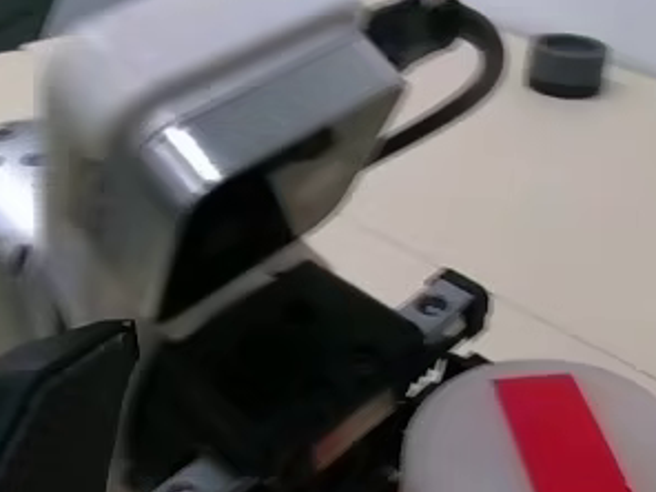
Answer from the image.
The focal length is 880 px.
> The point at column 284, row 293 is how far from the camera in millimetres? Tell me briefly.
I'd estimate 174 millimeters.
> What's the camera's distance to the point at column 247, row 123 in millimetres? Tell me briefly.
Depth: 115 millimeters.
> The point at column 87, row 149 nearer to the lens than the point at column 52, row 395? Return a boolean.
False
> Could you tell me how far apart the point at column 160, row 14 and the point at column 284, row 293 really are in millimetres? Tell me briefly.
It comes to 70 millimeters.
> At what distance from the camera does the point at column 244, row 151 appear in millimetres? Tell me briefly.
Close to 114 millimeters.
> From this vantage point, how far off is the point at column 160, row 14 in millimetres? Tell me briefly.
That's 118 millimeters.
